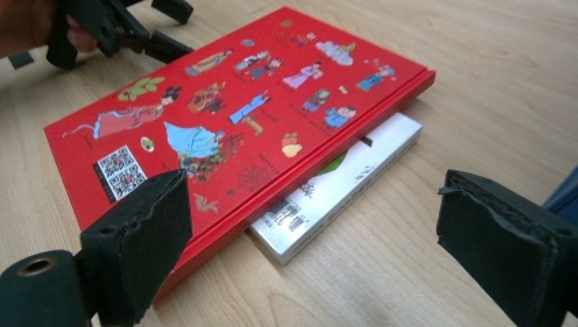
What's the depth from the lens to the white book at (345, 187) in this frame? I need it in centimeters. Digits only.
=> 17.6
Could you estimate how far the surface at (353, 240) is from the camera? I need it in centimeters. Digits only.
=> 17.3
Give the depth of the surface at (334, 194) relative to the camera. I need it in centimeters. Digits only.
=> 17.3
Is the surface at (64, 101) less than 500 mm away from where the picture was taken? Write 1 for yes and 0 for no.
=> 1
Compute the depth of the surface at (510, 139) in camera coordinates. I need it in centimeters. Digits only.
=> 20.4
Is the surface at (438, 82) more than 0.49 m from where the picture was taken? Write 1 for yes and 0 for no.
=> 0
